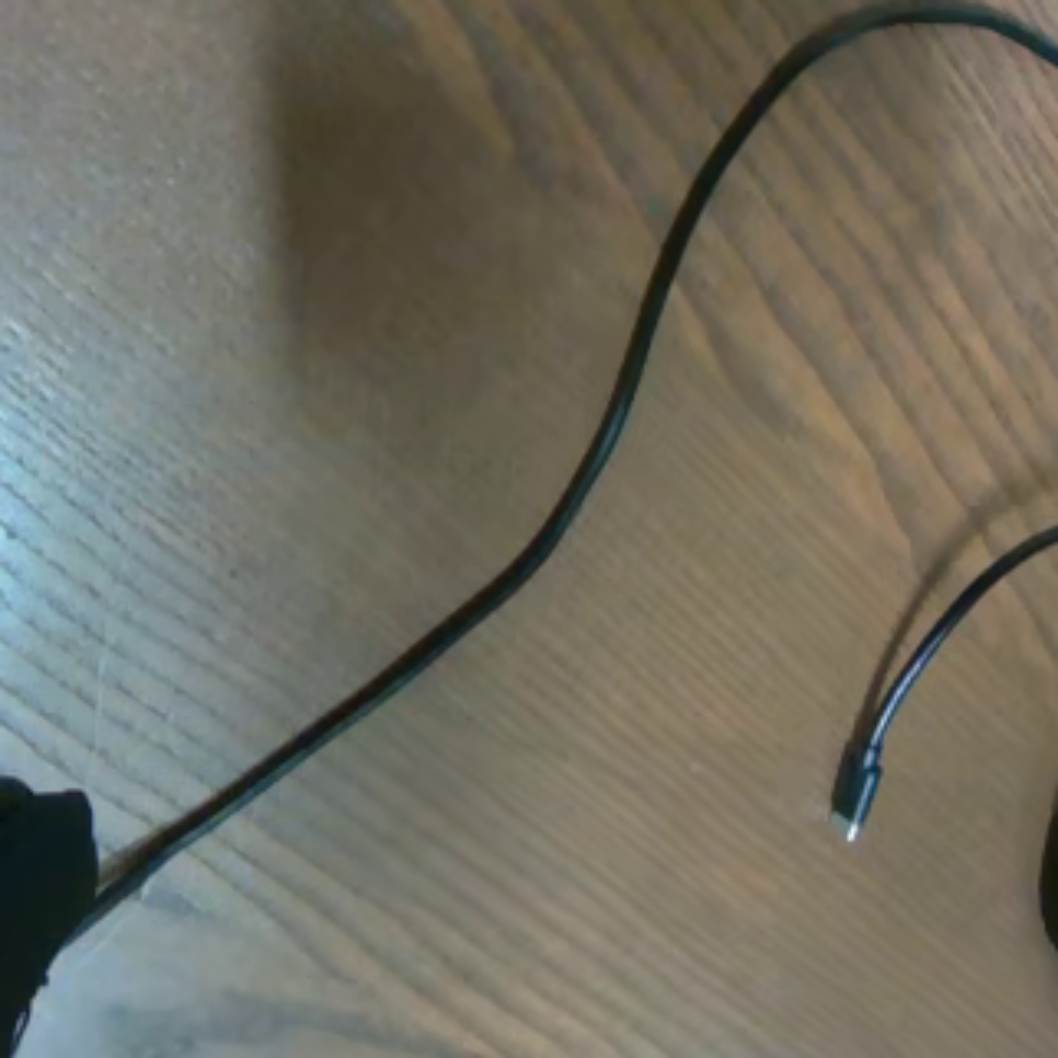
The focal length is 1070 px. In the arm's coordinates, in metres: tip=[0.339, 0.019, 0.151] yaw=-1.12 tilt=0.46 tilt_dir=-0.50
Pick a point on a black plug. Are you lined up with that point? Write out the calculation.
Black plug: at (855, 783)
Where the gripper would land: (302, 487)
Error right in the image: about 0.156 m
Error up in the image: about -0.101 m
Image right, in the arm's axes = (cos(yaw), sin(yaw)) = (cos(-1.12), sin(-1.12)) = (0.436, -0.900)
Image up, in the arm's axes = (-sin(yaw), cos(yaw)) = (0.900, 0.436)
Move = error right * image right + error up * image up = 0.156 * (0.436, -0.900) + (-0.101) * (0.900, 0.436) = (-0.023, -0.184) m
Target = tip + move = (0.339, 0.019) + (-0.023, -0.184) = (0.316, -0.165) m
Length of the move = sqrt((-0.023)^2 + (-0.184)^2) = 0.185 m
Lined up (within 0.02 m)? 0.185 >= 0.02, so no
